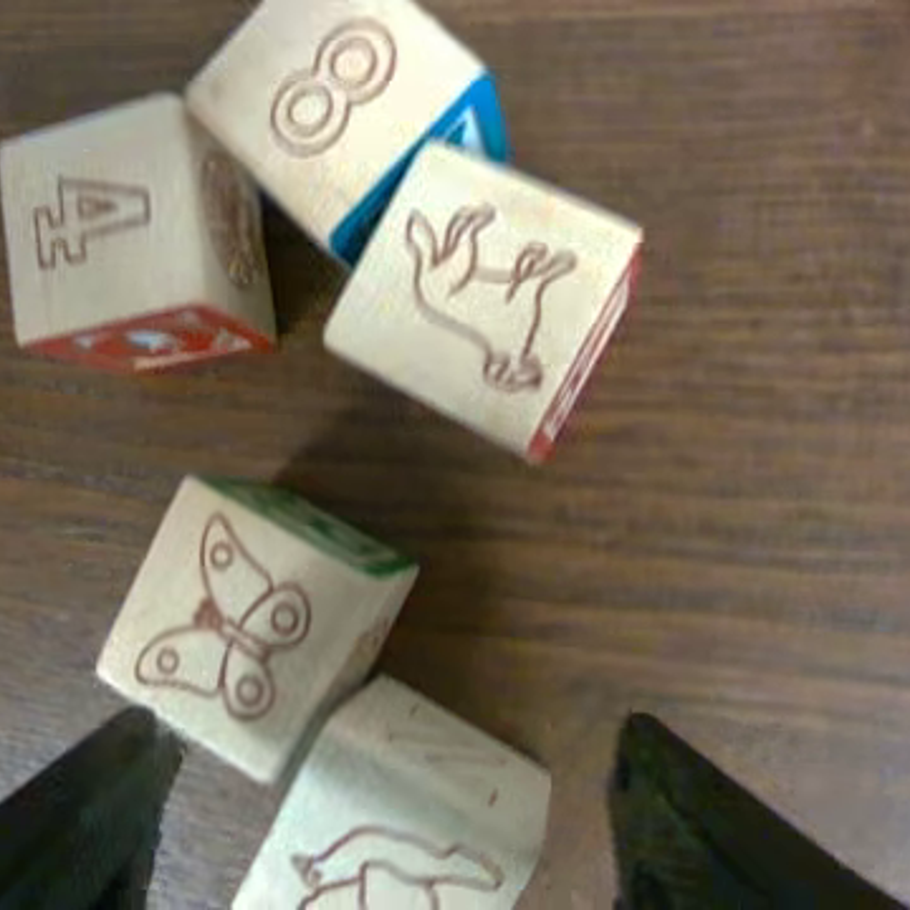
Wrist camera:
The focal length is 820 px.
If we only count the gripper's forward direction, how far is the rabbit cube at [484, 289] from the fingertips (mm)? Roughly is fine.
Answer: 30 mm
Which way should I jog the tool to line it up with the butterfly cube at [254, 620], left or right?
Answer: left
What's the sideways correction so the jaws line up with the rabbit cube at [484, 289] (mm)? Roughly is fine.
Answer: right by 13 mm
What is the remaining forward travel for the fingers to reach the butterfly cube at [254, 620] (mm)? Roughly is fine.
Answer: 16 mm
